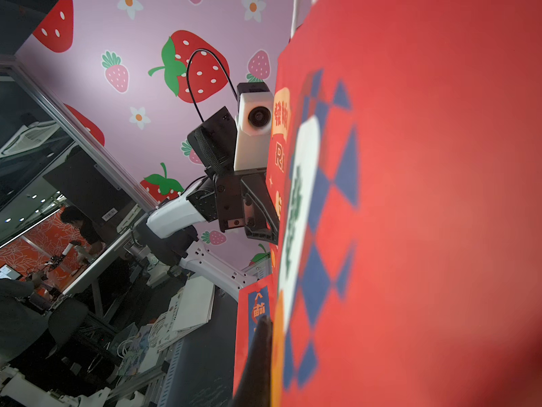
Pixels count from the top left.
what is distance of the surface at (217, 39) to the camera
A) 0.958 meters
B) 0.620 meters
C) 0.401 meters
B
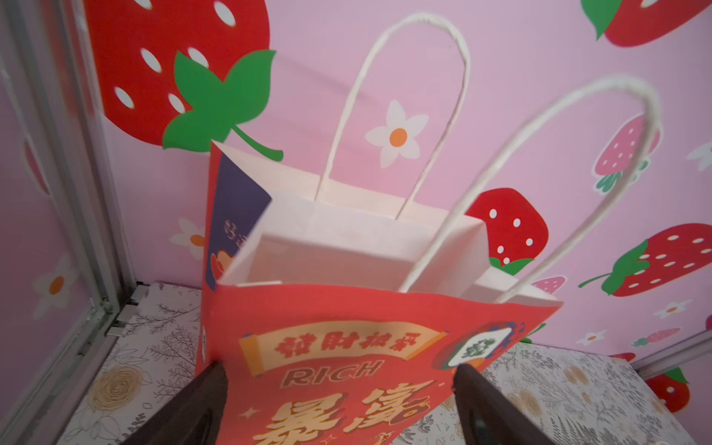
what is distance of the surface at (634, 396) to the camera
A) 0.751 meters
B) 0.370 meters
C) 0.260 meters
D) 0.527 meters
D
